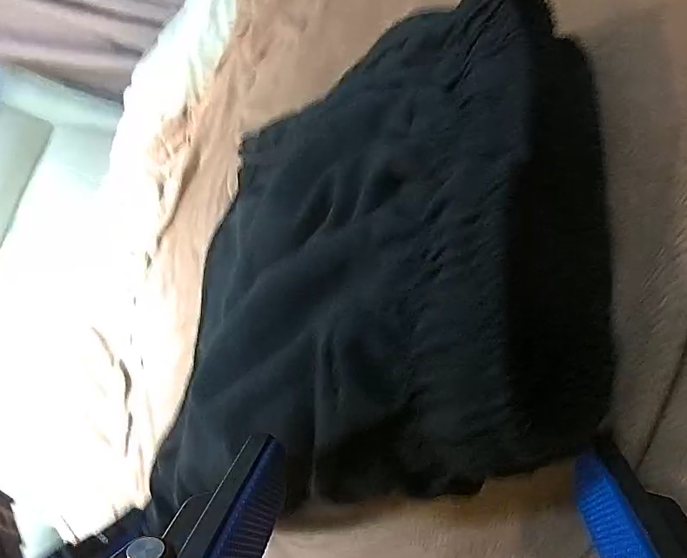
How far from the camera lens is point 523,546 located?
128 millimetres

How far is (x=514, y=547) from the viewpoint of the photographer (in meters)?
0.131

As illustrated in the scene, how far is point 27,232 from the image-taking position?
1.289m

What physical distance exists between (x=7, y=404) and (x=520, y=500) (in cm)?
126.6

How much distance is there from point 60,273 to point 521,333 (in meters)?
1.399

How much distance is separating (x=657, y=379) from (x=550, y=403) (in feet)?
0.094

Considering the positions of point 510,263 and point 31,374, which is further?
point 31,374

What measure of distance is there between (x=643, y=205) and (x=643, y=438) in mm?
60

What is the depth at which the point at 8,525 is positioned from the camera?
397mm

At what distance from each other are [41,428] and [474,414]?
1217mm

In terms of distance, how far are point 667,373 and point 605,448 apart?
23mm

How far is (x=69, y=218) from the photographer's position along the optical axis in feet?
4.470

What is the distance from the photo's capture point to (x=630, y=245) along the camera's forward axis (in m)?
0.127

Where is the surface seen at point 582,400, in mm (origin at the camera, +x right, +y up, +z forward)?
(52, -27, 111)

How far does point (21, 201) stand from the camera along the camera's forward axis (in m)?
1.323

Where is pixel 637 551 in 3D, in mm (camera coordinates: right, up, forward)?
(49, -47, 76)

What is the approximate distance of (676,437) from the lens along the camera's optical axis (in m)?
0.103

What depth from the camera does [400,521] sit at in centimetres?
17.2

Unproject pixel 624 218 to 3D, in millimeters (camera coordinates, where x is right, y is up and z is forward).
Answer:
(73, 17, 131)

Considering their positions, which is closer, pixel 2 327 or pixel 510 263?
pixel 510 263
